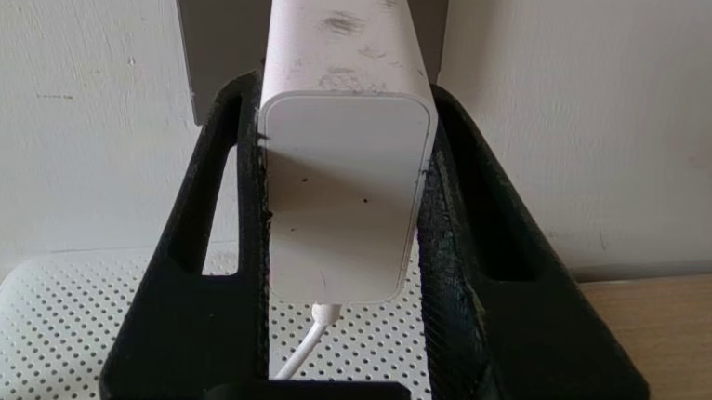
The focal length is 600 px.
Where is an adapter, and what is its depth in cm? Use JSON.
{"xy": [346, 151], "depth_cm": 10.5}
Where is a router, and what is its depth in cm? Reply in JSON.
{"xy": [60, 336], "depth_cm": 21.7}
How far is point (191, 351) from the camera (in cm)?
7.0
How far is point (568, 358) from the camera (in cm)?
6.9
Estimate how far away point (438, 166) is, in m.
0.099
